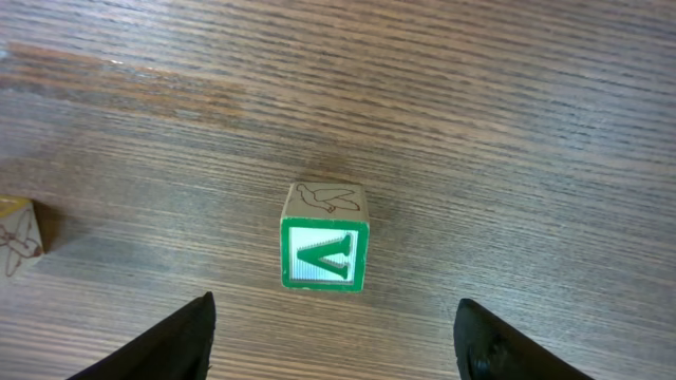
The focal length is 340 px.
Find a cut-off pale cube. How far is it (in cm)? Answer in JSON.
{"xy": [16, 238], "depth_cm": 14.0}
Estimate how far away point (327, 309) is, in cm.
16.7
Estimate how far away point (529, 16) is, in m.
0.113
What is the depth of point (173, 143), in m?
0.134
